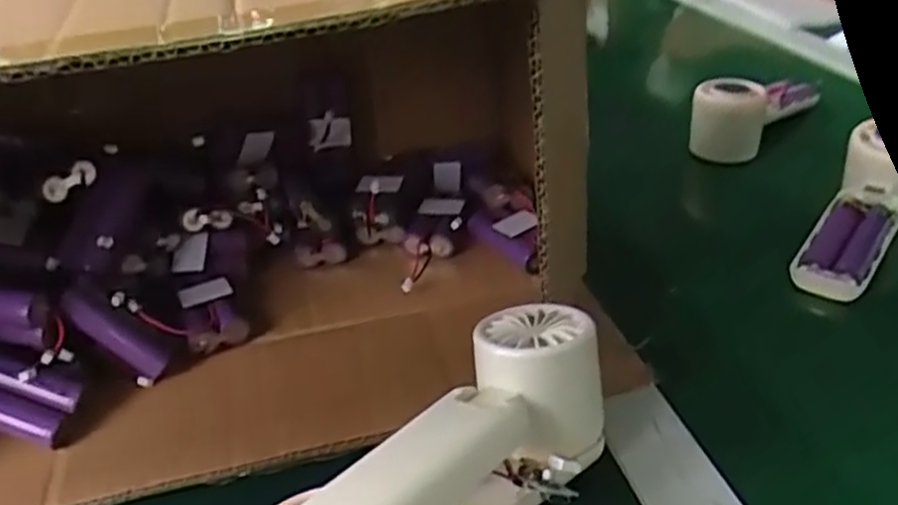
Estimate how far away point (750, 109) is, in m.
0.657
